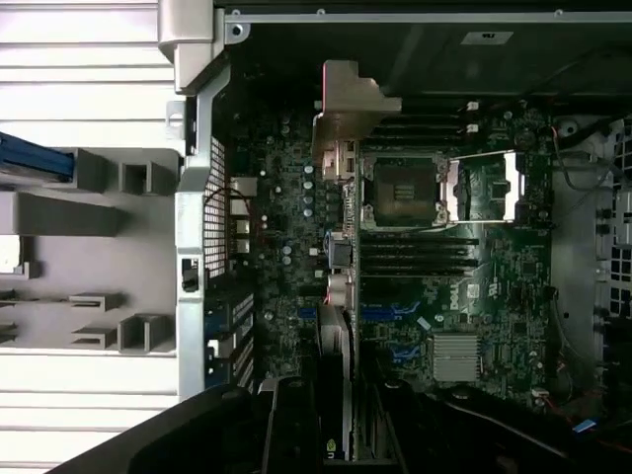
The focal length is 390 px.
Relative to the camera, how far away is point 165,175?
381 millimetres

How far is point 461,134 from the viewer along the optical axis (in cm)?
36.7

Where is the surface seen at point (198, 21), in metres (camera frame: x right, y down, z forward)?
(-0.068, -0.130, 0.227)

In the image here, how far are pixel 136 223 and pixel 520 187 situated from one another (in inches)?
14.17

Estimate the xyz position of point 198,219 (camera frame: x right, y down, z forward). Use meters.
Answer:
(-0.068, -0.013, 0.229)

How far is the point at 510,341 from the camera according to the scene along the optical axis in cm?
37.3

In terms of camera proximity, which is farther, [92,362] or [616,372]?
[92,362]

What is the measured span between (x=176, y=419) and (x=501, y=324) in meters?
0.36

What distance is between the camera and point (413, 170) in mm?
371

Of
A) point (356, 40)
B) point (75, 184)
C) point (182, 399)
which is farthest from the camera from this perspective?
point (75, 184)

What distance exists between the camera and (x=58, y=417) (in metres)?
0.40

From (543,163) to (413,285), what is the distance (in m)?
0.17

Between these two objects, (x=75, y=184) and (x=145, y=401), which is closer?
(x=75, y=184)

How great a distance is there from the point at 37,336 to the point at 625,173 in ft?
1.97

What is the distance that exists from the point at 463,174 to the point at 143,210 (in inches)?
12.52

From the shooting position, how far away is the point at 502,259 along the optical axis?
372 millimetres

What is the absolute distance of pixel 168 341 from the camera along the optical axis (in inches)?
15.43

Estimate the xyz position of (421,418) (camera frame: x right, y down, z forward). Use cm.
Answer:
(2.5, 4.1, 8.9)

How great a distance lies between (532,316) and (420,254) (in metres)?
0.12

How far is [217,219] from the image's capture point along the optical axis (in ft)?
1.01

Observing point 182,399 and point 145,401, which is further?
point 145,401

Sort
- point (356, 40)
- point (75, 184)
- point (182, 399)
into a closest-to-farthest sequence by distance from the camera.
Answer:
point (182, 399)
point (356, 40)
point (75, 184)

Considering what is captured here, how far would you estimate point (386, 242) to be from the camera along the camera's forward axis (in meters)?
0.37
